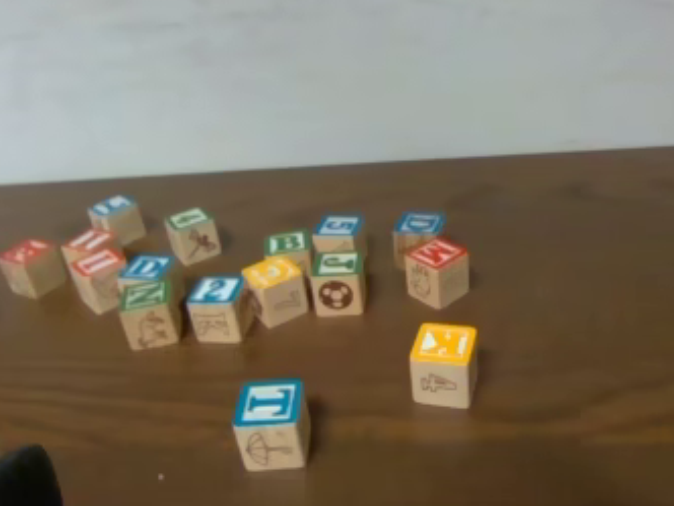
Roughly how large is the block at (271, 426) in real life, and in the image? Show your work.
Actual span ~ 4.1 cm
Endpoints: (268, 380), (274, 467)
Span in the image = sqrt((274 - 268)**2 + (467 - 380)**2) = 87 px
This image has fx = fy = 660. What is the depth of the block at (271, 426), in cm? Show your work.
Distance = focal length * actual span / span in the image = 660 * 4.1 / 87 = 31.1 cm
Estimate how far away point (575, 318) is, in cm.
39.1
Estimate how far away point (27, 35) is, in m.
0.59
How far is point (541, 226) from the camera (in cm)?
48.9
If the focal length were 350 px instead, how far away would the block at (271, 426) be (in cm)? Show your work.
Distance = focal length * actual span / span in the image = 350 * 4.1 / 87 = 16.5 cm
